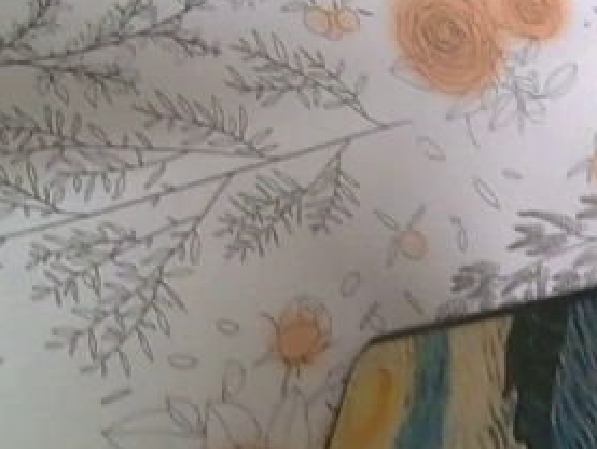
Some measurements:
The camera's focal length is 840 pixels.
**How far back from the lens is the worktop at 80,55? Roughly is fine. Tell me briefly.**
The worktop at 80,55 sits about 246 mm away.

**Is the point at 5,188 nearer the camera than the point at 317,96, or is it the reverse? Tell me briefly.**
That would be the point at 5,188.

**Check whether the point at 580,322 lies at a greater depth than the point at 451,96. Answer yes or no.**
No

